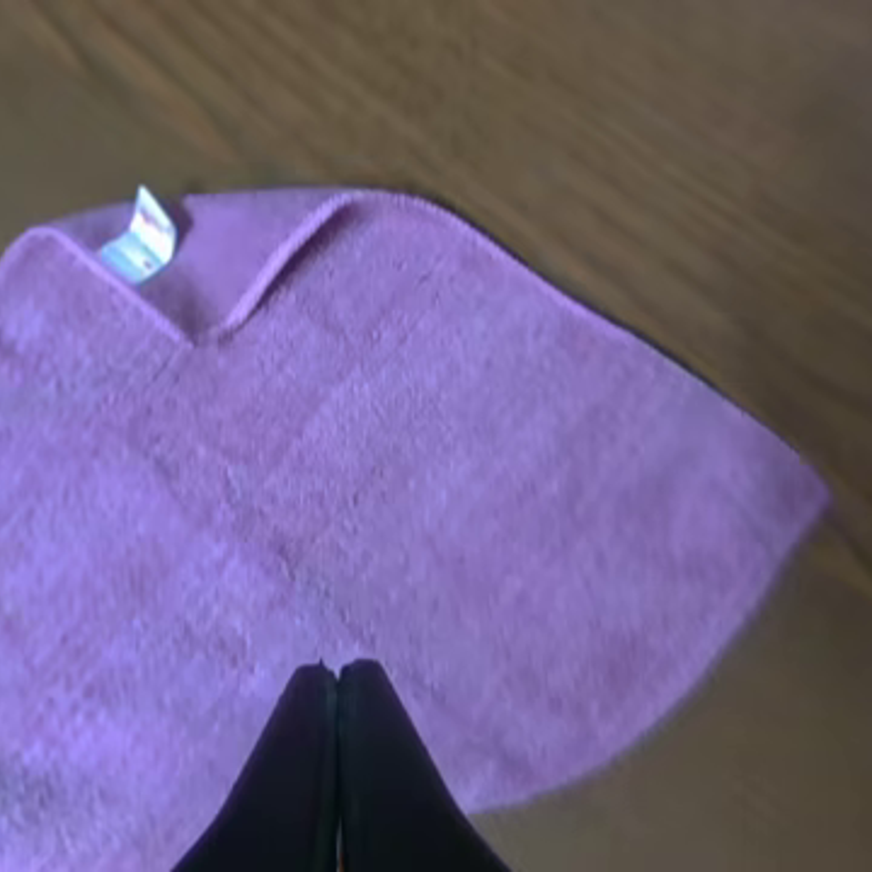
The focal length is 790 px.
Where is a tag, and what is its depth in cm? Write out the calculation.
Position in the image: (136, 253)
Edge pixels: (121, 277), (163, 209)
Size in pixels = √((163 - 121)² + (277 - 209)²) = 80 px
Physical size ≈ 3.1 cm
Depth = focal length · physical size / size in pixels = 790 · 3.1 / 80 = 30.6 cm
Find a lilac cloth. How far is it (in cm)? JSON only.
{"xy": [316, 451], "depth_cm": 29.5}
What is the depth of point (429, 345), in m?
0.292
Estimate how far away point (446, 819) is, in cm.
5.9
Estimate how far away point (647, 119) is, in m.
0.286
